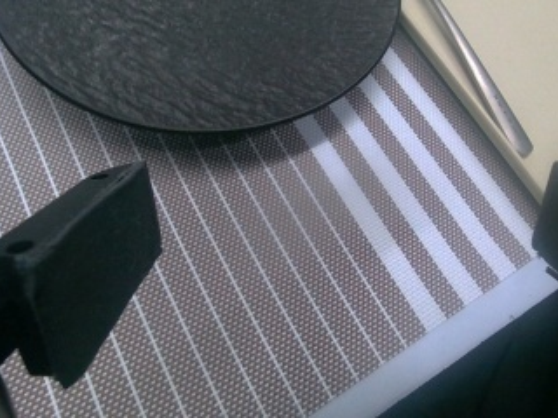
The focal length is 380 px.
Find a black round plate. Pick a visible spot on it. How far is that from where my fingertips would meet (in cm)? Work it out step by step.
Where the fingertips would meet: pixel (339, 192), depth ≈ 10.8 cm
Black round plate: pixel (190, 65), depth ≈ 18.7 cm
Forward = object depth - fingertip depth = 18.7 - 10.8 = 7.9 cm
Right of the fingertips ≈ -7.0 cm
Down from the fingertips ≈ -6.7 cm
Total distance = √(forward² + right² + down²) = √(7.9² + (-7.0)² + (-6.7)²) = 12.5 cm
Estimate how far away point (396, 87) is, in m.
0.214
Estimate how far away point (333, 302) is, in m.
0.166
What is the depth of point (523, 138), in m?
0.206
